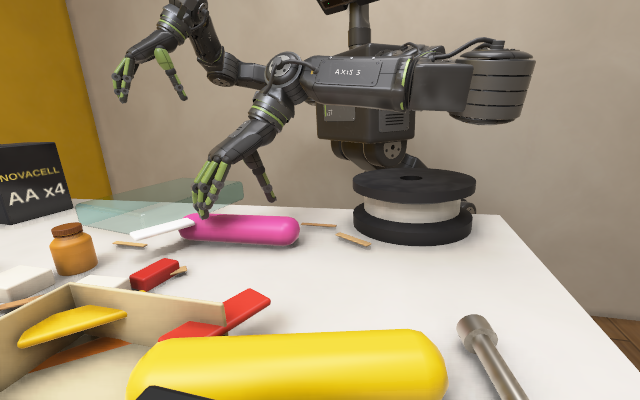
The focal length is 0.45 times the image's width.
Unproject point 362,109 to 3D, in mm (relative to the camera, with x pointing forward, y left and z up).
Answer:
(770, -109, 232)

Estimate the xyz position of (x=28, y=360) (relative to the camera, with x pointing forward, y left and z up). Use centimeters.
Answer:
(25.0, 24.3, -13.4)

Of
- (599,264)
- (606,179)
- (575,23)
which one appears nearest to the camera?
(575,23)

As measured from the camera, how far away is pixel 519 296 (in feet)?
1.092

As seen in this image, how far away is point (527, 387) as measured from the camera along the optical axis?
0.739ft

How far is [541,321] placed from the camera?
0.961 feet

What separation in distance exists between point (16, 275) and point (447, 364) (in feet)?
1.685

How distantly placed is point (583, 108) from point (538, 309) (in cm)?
127.0

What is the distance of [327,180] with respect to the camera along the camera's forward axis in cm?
153.5

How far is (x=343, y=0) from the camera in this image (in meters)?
0.780

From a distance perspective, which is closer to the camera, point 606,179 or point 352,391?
point 352,391

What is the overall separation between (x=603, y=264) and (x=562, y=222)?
0.843 ft

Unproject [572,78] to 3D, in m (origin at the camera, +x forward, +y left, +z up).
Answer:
(1.157, -0.972, 0.468)

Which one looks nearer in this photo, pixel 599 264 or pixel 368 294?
pixel 368 294

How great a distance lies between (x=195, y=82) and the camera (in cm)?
157.8

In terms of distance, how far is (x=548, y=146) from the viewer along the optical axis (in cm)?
124.0

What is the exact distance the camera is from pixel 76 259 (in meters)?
0.422

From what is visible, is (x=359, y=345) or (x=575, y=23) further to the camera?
(x=575, y=23)

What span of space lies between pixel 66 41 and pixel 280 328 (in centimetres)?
217.0

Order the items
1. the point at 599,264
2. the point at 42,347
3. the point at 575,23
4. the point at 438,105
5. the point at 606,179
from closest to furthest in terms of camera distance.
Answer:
the point at 42,347 < the point at 438,105 < the point at 575,23 < the point at 606,179 < the point at 599,264

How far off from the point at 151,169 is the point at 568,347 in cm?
200.4

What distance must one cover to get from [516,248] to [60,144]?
6.973ft

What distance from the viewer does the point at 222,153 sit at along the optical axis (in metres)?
0.444
